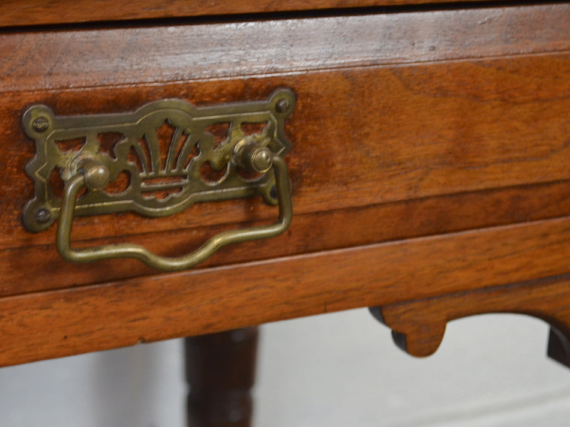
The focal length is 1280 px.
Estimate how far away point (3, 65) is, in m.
0.431
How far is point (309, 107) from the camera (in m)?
0.468
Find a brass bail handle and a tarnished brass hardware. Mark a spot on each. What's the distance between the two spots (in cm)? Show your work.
Brass bail handle: pixel (128, 250), depth ~ 44.5 cm
Tarnished brass hardware: pixel (158, 170), depth ~ 45.7 cm
Gap in the image plane ~ 3.0 cm
Depth gap = 45.7 - 44.5 = 1.2 cm
Distance = sqrt(gap in the image plane**2 + depth gap**2) = sqrt(3.0**2 + 1.2**2) = 3.2 cm
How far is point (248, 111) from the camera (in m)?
0.459
